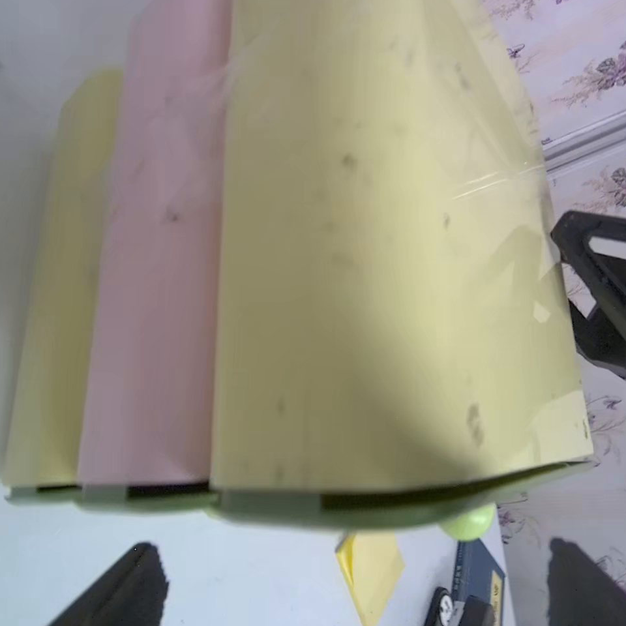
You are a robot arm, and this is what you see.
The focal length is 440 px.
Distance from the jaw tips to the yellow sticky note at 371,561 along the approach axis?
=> That'd be 20.6 centimeters.
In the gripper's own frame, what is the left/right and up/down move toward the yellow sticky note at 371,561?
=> Move 0.5 centimeters right and 28.8 centimeters down.
